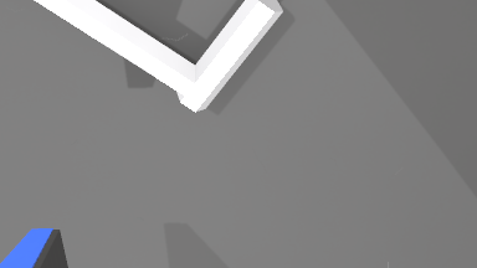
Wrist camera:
> Looking at the wrist feed, should the fingers be moved up or down to point at the hex key seen at (x=99, y=17)?
Up
> Looking at the wrist feed, should the fingers be moved up or down to point at the spot at (x=121, y=32)?
Up
> Could you tell me how far to the left or right the hex key seen at (x=99, y=17) is from the fingers? Roughly is fine.
Left by 39mm
> How far laterally do the gripper fingers have to travel to be aligned with the spot at (x=121, y=32)? Roughly is fine.
Left by 34mm
> How deep is the hex key seen at (x=99, y=17) relative to the fingertips, in the gripper's pointing direction? Roughly is fine.
~26mm
